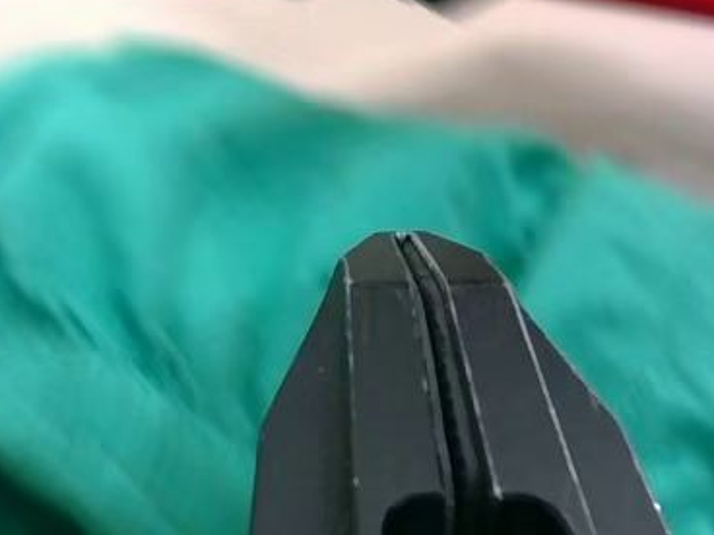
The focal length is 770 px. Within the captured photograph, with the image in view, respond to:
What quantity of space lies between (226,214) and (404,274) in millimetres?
87

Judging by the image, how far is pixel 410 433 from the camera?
6.4 centimetres

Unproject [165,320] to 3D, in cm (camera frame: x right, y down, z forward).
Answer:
(-3.1, 0.9, 12.4)

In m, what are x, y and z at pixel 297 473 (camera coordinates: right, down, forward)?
(-0.005, 0.016, 0.062)

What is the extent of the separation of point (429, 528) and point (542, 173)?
0.443 ft

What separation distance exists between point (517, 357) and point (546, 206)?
0.361 feet

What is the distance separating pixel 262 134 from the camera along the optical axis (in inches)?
7.21

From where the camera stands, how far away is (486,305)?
2.96 inches

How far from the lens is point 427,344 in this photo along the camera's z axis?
7.1 centimetres

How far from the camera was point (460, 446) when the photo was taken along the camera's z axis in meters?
0.064

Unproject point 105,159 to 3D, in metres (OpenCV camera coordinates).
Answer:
(-0.052, -0.022, 0.153)

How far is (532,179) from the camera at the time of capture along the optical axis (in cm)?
18.2

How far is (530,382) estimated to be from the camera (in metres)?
0.069

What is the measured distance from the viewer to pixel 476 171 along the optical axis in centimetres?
18.2

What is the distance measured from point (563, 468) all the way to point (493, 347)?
0.041ft

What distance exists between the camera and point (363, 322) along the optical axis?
0.072 meters
